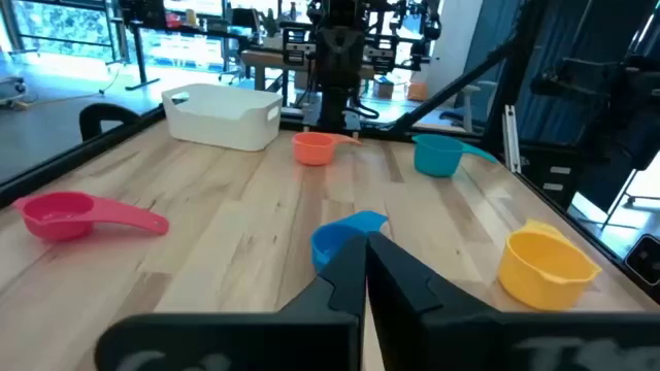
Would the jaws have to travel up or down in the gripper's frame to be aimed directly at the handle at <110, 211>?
down
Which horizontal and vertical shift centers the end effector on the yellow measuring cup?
right by 21.4 centimeters and down by 13.1 centimeters
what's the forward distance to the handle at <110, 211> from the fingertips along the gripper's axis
22.6 centimeters
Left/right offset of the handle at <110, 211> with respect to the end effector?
left by 24.8 centimeters
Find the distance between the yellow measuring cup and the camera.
35.6 centimeters
